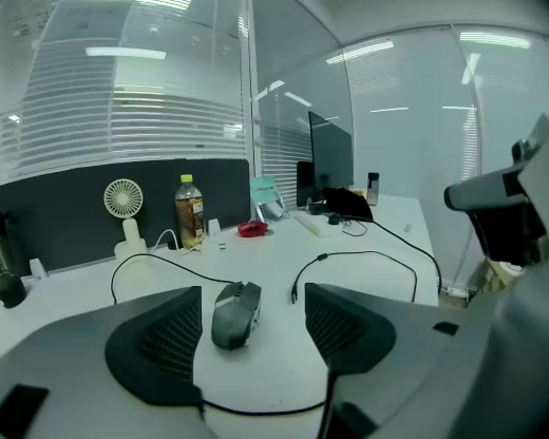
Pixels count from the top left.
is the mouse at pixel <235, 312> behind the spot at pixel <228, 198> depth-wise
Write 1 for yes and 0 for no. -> 0
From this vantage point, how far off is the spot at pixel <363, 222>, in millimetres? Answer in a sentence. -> Seen from the camera, the spot at pixel <363, 222> lies at a depth of 623 millimetres.
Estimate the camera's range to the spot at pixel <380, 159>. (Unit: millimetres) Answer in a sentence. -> Relative to the camera, the spot at pixel <380, 159> sits at a depth of 1317 millimetres.
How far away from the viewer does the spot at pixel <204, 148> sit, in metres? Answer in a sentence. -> In camera coordinates, the spot at pixel <204, 148> has a depth of 0.475 metres.
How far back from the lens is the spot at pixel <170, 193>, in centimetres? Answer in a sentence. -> Seen from the camera, the spot at pixel <170, 193> lies at a depth of 37.4 centimetres.
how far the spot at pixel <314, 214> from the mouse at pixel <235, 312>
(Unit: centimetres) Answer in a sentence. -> Taking depth into account, the spot at pixel <314, 214> and the mouse at pixel <235, 312> are 51.3 centimetres apart.
